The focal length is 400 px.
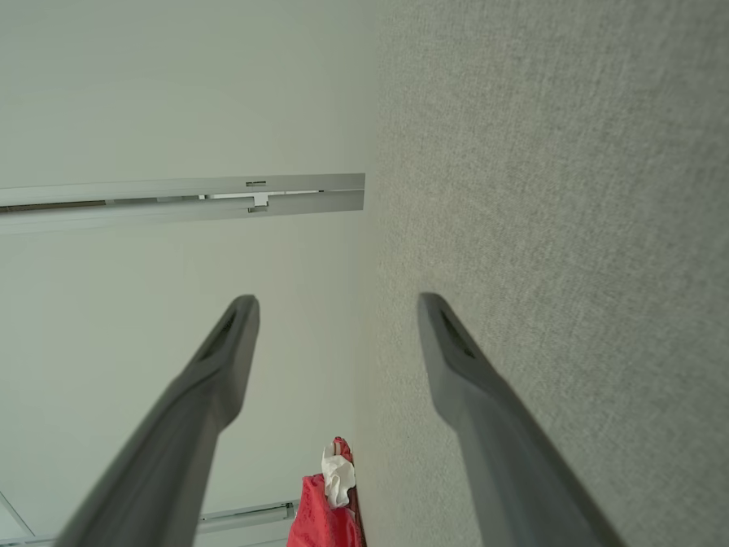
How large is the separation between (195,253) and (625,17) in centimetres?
73.8

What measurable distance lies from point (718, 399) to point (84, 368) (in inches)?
38.36

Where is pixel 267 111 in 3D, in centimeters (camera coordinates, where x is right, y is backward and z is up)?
(-16.1, -65.4, 27.1)

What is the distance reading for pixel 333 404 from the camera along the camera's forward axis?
105.6cm

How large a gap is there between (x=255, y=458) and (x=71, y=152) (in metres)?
0.88

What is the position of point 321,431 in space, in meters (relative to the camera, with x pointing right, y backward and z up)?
(-0.117, -1.099, -0.438)

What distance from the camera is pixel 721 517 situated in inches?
4.35

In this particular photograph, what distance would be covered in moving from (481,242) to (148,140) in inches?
24.80

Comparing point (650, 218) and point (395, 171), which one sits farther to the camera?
point (395, 171)

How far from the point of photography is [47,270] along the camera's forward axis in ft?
2.19

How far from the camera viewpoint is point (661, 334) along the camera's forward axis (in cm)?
12.1

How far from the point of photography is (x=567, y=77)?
0.468 feet

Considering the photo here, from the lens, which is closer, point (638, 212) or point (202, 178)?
point (638, 212)

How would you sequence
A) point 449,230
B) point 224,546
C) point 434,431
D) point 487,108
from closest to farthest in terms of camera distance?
point 487,108 → point 449,230 → point 434,431 → point 224,546

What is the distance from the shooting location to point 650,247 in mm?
122

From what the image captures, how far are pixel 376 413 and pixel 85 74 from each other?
63.9 cm

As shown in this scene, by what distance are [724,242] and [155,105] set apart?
0.70 meters

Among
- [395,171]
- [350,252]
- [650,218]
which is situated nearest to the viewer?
[650,218]

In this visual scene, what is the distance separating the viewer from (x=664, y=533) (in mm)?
126

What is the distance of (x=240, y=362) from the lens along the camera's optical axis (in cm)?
8.9

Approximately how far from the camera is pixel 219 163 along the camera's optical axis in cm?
67.6

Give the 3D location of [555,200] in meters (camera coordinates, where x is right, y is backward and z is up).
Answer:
(0.069, -0.153, 0.027)

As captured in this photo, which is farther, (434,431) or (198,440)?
(434,431)
